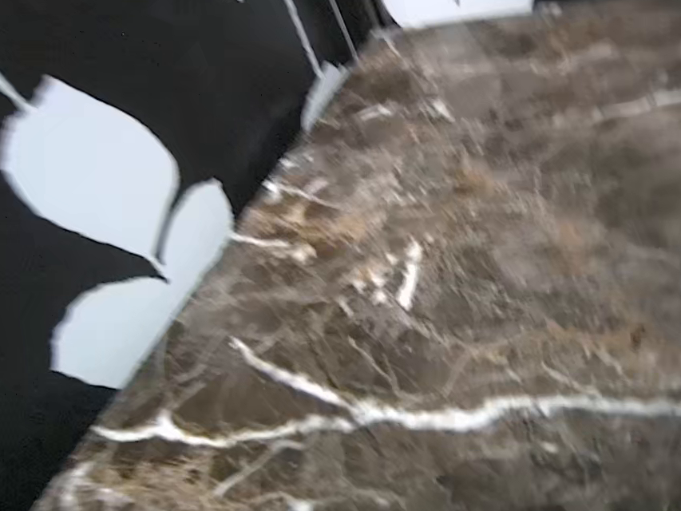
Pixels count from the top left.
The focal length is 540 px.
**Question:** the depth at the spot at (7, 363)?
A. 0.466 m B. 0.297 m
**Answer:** B.

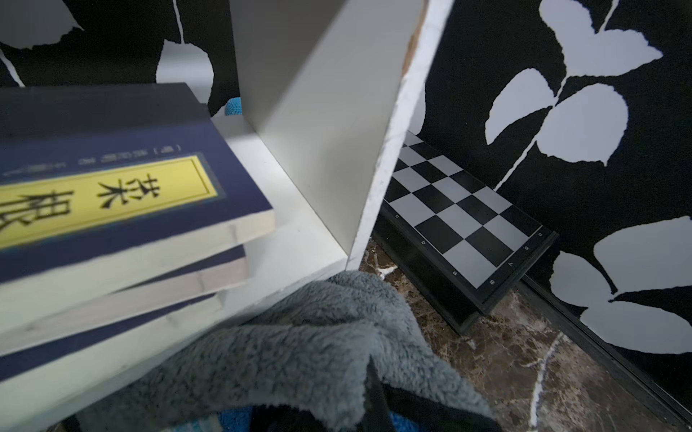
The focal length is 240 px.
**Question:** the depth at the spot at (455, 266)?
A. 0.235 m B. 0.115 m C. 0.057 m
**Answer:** A.

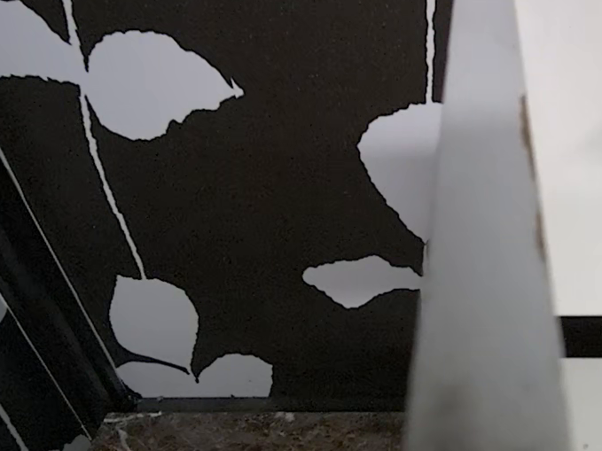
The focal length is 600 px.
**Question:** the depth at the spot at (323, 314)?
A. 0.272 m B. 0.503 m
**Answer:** B.

